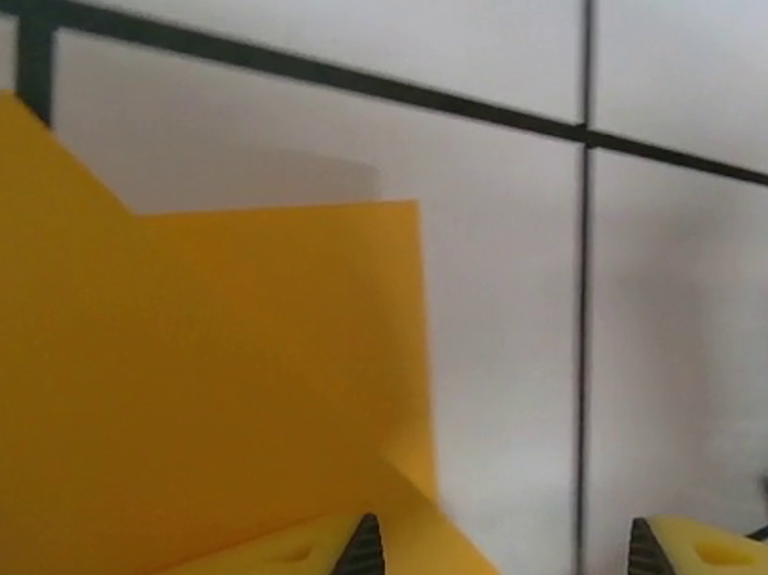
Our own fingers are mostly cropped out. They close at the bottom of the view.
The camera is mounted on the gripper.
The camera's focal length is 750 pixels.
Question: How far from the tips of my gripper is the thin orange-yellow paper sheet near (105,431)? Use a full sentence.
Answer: From the end effector fingertips to the thin orange-yellow paper sheet near (105,431) it is 4.8 centimetres.

